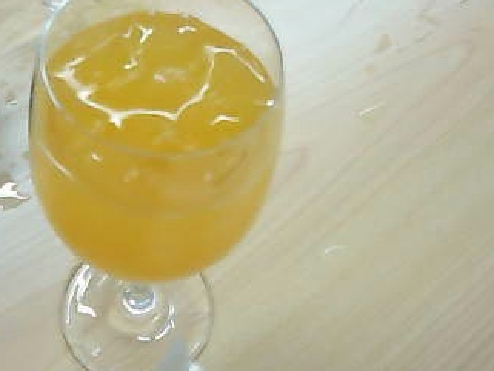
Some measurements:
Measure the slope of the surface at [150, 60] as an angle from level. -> About 5 deg.
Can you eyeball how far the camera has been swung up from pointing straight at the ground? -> About 31 deg.
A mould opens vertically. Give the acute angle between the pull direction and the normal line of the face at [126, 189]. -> About 77 deg.
